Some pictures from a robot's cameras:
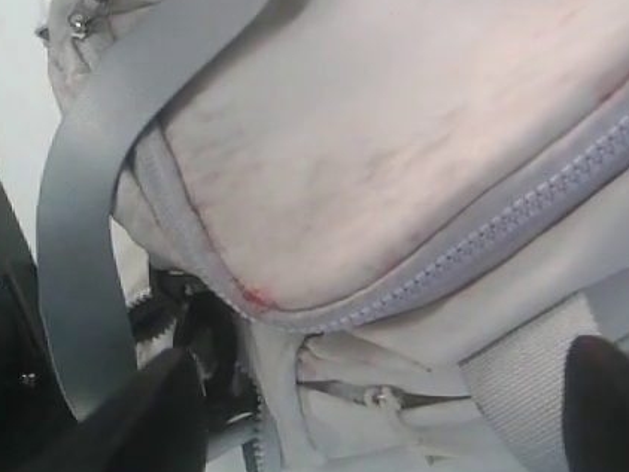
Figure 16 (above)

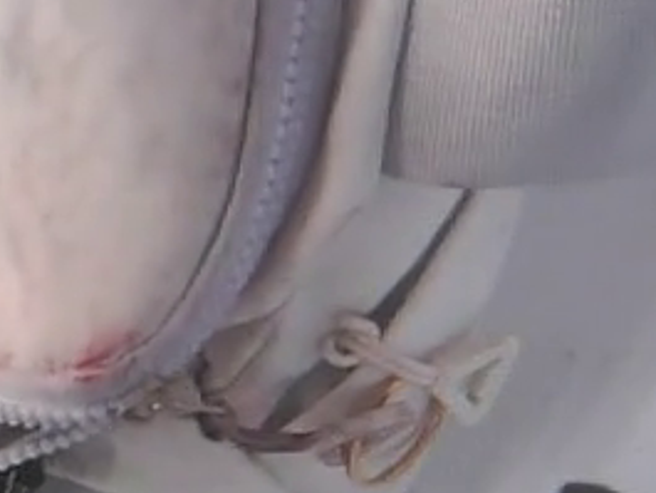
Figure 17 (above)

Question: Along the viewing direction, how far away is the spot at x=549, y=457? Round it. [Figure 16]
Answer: Approximately 7 inches

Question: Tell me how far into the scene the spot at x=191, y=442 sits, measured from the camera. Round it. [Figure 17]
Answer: Approximately 11 inches

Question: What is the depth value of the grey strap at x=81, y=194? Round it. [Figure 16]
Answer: Approximately 10 inches

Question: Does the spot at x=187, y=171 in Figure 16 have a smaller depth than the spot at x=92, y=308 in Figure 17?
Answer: No

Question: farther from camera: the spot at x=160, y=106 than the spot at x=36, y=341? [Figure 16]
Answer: No

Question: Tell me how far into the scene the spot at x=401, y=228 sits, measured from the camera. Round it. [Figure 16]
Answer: Approximately 8 inches

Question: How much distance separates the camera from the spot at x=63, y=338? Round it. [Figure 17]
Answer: Approximately 9 inches

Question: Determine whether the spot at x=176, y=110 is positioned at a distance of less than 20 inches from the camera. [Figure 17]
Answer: Yes

